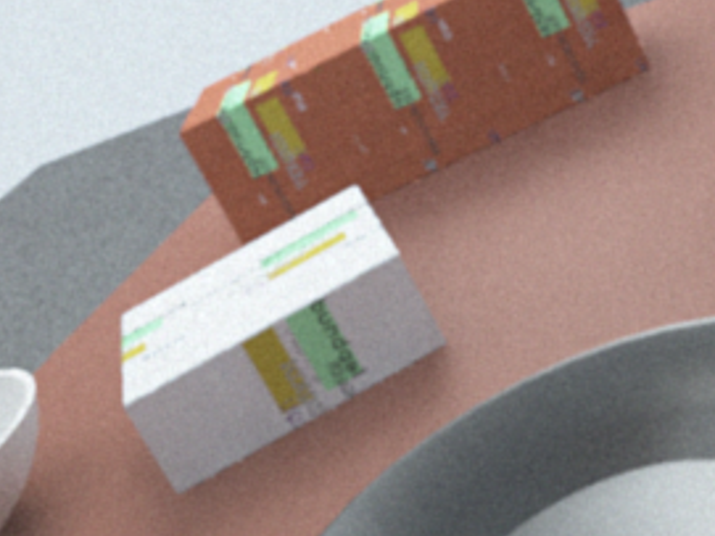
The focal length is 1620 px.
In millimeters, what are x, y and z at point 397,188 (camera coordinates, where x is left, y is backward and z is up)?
(-18, -746, 37)

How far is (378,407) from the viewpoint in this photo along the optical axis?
1.785 feet

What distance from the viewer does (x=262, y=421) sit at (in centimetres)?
55.9

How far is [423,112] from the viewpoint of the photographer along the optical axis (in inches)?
28.80

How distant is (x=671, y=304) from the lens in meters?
0.503

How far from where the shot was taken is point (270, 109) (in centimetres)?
73.5

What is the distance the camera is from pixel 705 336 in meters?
0.427

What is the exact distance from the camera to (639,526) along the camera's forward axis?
39.6cm

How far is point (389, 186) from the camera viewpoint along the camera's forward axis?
0.746 metres
